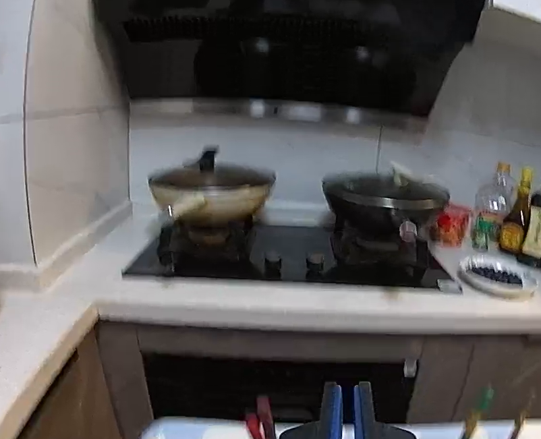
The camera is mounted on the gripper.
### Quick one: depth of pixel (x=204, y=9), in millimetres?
859 mm

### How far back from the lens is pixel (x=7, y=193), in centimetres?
72.4 cm

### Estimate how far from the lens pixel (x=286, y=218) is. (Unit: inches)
51.2 in

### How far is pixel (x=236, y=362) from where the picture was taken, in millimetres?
804 mm

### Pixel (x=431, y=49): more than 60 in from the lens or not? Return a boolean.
False

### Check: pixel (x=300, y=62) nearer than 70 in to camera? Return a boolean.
True

